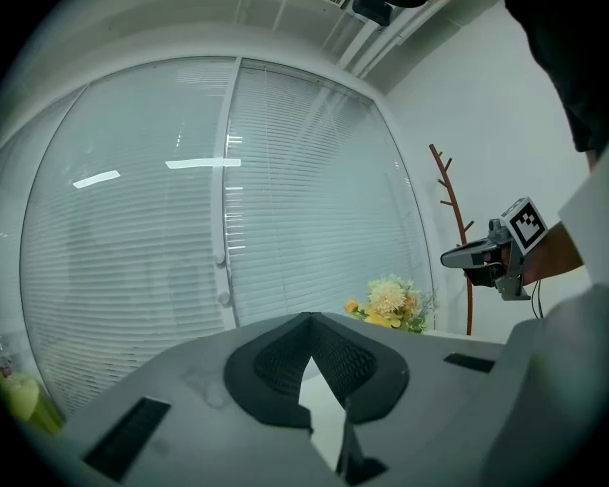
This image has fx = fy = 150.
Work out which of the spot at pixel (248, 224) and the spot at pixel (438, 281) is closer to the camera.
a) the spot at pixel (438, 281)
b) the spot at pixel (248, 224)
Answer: b
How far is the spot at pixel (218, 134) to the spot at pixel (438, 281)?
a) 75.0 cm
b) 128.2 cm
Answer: b
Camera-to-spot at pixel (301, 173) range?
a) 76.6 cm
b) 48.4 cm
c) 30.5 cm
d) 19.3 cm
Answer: b
